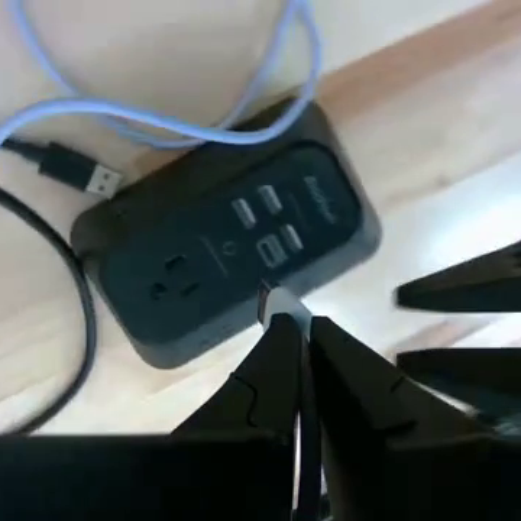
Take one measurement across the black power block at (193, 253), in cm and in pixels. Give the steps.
Physical span ≈ 11.5 cm
Edges: (107, 303), (347, 166)
Apparent span = √((347 − 107)² + (303 − 166)²) = 276 px
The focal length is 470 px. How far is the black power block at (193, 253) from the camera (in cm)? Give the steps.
Distance from the camera = focal length × physical span ÷ apparent span = 470 × 11.5 ÷ 276 = 19.6 cm
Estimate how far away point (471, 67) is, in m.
0.253
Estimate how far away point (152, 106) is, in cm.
21.3
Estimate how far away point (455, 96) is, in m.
0.258
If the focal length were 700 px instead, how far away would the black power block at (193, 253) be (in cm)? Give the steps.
Distance from the camera = focal length × physical span ÷ apparent span = 700 × 11.5 ÷ 276 = 29.2 cm
